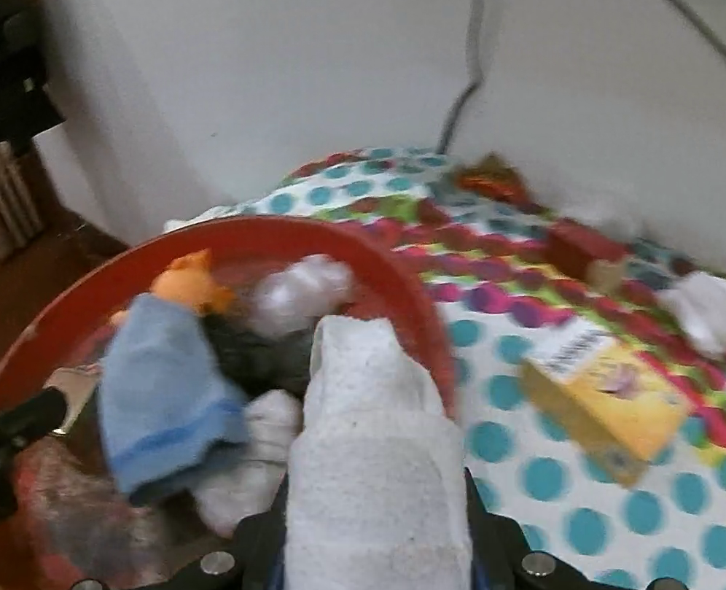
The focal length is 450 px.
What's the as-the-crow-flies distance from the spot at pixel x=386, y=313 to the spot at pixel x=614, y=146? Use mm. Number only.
240
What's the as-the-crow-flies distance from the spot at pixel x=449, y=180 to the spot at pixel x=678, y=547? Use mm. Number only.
360
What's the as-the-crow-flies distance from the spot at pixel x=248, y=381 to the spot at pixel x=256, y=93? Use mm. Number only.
498
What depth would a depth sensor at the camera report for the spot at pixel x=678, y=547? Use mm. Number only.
149
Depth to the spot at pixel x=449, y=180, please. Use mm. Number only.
418
